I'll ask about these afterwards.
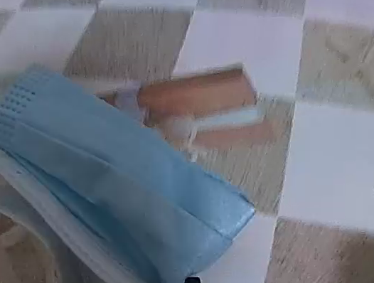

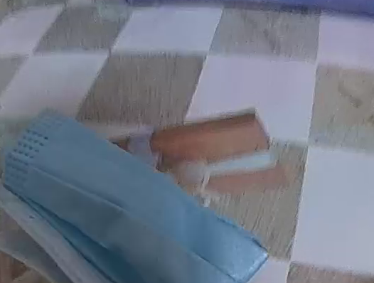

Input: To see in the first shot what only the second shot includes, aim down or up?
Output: Up
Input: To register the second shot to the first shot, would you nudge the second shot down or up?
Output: Up
